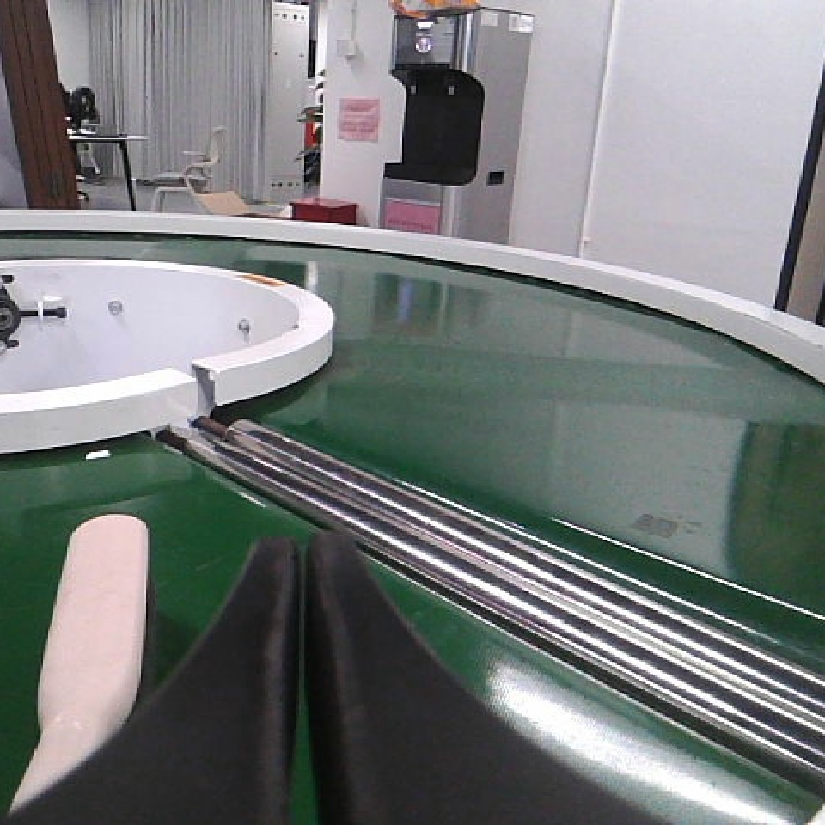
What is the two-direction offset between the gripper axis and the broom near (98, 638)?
Left: 0.074 m, down: 0.137 m
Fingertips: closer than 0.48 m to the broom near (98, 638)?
Yep
